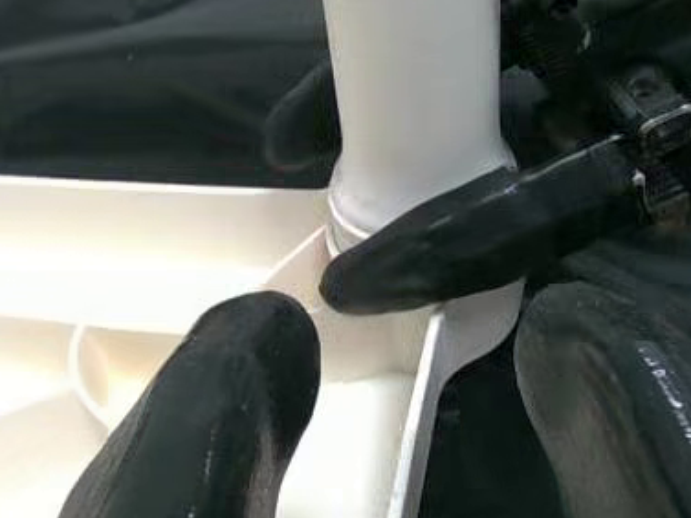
The spot at (611, 189) and the spot at (371, 427): which is further from the camera? Answer in a sentence.
For the spot at (611, 189) versus the spot at (371, 427), the deeper object is the spot at (371, 427).

The spot at (636, 277) and the spot at (581, 507): which is further from the camera? Answer in a sentence.
For the spot at (636, 277) versus the spot at (581, 507), the deeper object is the spot at (636, 277).

The spot at (303, 381) and the spot at (411, 429): which is further from the camera? Answer in a sentence.
For the spot at (303, 381) versus the spot at (411, 429), the deeper object is the spot at (411, 429).

depth from camera for the spot at (682, 105)
Answer in m. Answer in a sentence.
From the lens, the spot at (682, 105) is about 0.151 m away.

